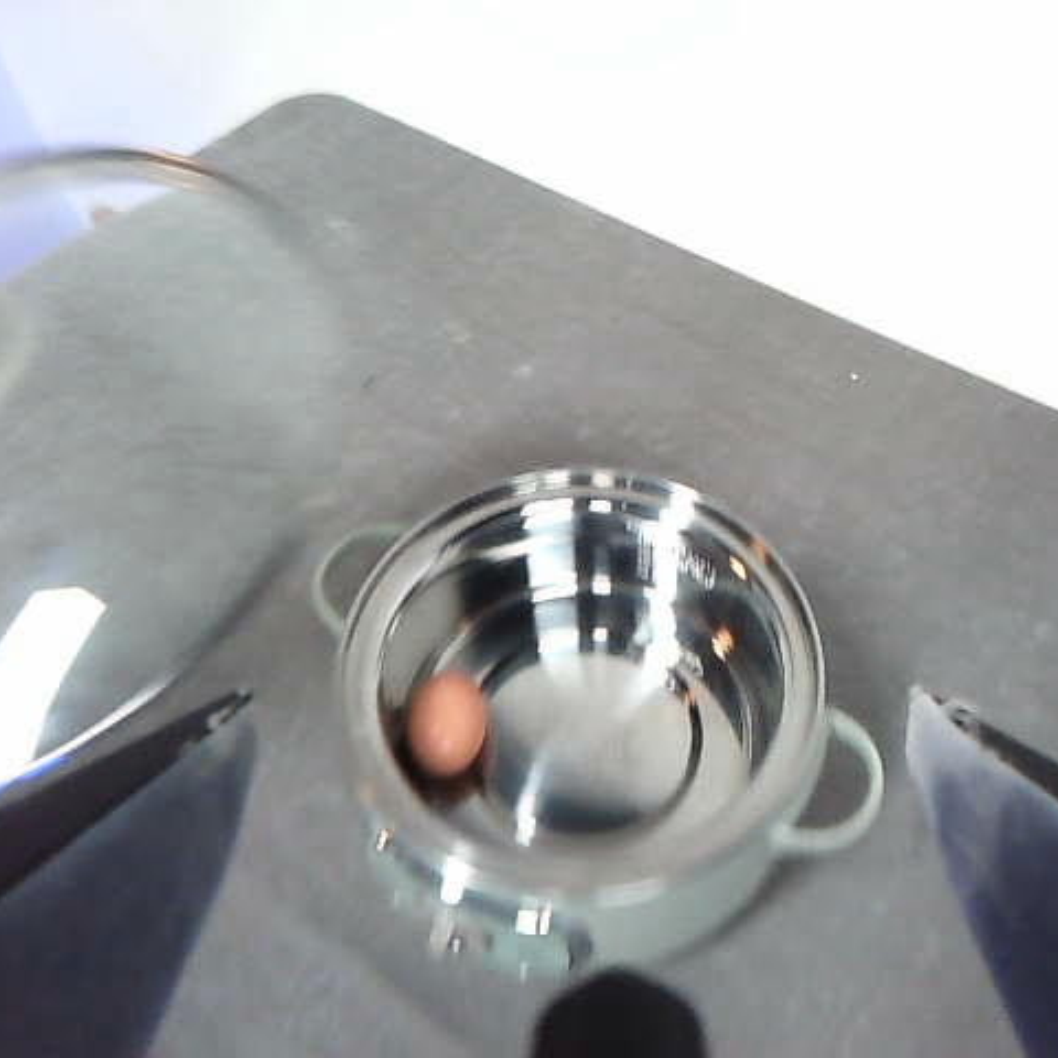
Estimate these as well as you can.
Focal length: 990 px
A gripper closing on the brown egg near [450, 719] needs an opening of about 4 cm.
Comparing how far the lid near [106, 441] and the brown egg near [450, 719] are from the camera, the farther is the lid.
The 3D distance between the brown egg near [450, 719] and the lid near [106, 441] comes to 40 cm.
